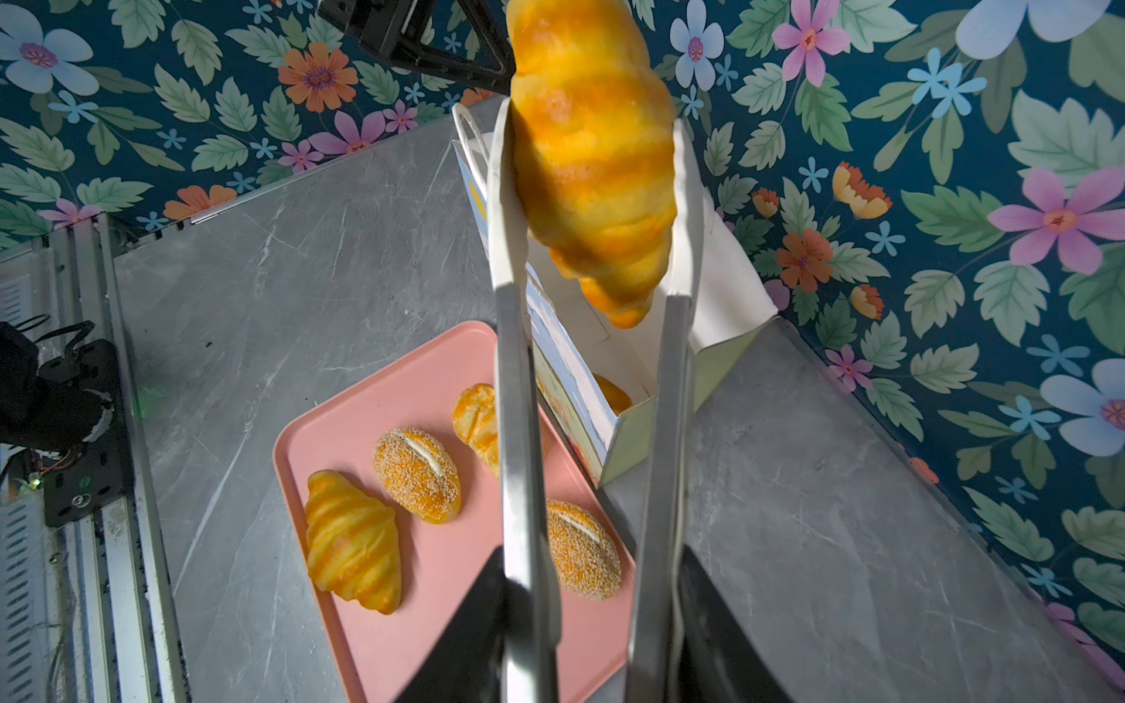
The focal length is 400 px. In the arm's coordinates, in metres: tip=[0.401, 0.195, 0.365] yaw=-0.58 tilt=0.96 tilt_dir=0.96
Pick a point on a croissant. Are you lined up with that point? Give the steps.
Croissant: pixel (590, 153)
Where the gripper would land, going straight down: (570, 567)
Error right in the picture ≈ 0.000 m
Error up in the picture ≈ 0.096 m
Picture right, in the arm's axes = (cos(yaw), sin(yaw)) = (cos(-0.58), sin(-0.58)) = (0.836, -0.548)
Picture up, in the arm's axes = (-sin(yaw), cos(yaw)) = (0.548, 0.836)
Move = error right × picture right + error up × picture up = 0.000 × (0.836, -0.548) + 0.096 × (0.548, 0.836) = (0.053, 0.080) m
New position = tip + move = (0.401, 0.195) + (0.053, 0.080) = (0.454, 0.275) m
Distance to move = √(0.053² + 0.080²) = 0.096 m
Lined up (within 0.02 m)? 0.096 ≥ 0.02, so no
